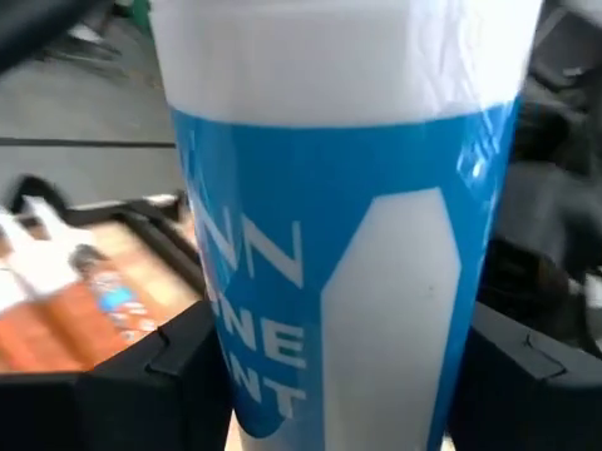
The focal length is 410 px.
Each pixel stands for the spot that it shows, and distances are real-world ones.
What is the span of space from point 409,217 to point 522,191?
0.113m

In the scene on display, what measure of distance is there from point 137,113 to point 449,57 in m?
4.036

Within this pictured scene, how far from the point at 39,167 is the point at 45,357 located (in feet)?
7.561

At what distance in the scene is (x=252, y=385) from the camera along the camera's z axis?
0.069 m

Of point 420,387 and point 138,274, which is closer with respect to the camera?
point 420,387

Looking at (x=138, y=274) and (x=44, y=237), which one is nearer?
(x=44, y=237)

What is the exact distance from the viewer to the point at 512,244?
0.460ft

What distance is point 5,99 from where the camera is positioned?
8.474ft

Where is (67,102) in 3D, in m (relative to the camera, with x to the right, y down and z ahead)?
(-1.777, -0.939, 3.056)

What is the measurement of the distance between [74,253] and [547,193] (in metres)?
0.479

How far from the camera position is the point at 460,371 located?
7.9cm

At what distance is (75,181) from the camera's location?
2.352 metres

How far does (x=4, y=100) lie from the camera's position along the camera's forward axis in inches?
100.79

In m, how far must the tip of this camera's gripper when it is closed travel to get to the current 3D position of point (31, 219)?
0.563

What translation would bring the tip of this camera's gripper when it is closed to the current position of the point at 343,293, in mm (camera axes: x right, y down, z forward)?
(-3, -11, -54)

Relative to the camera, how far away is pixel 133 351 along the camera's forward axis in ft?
0.219

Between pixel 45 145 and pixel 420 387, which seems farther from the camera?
pixel 45 145

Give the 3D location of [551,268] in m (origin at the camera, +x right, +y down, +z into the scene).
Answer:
(0.088, 0.015, 0.143)

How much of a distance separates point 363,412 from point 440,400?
0.64 inches

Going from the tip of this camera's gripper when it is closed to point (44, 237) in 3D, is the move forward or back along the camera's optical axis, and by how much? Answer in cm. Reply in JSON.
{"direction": "forward", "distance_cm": 39.1}

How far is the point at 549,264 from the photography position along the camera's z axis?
0.141 metres

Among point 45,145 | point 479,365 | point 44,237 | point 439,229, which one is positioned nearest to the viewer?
point 439,229

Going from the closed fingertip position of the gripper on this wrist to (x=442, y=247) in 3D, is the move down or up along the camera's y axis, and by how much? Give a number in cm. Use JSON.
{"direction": "up", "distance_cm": 1.7}

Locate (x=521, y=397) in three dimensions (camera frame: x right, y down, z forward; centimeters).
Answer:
(3.5, 2.7, 6.3)

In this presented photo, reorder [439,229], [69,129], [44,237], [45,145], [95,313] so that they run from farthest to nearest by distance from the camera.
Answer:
[69,129]
[45,145]
[44,237]
[95,313]
[439,229]

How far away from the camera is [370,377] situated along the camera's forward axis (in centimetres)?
6.3
